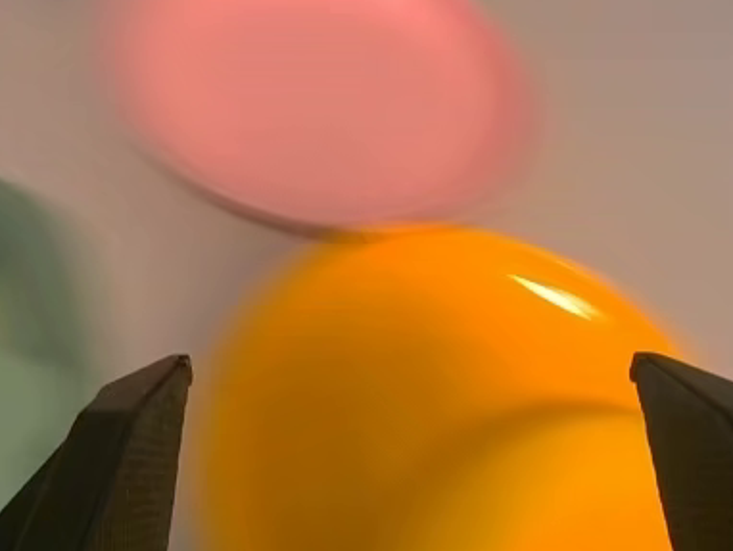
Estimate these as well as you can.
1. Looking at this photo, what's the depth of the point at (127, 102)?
Roughly 31 cm.
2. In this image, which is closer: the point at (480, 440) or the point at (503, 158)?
The point at (480, 440) is closer to the camera.
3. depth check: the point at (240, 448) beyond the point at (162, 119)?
no
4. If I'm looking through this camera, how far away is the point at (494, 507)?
It's about 25 cm away.
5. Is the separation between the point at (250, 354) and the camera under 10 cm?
no
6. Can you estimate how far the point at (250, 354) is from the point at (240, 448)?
Looks like 3 cm.
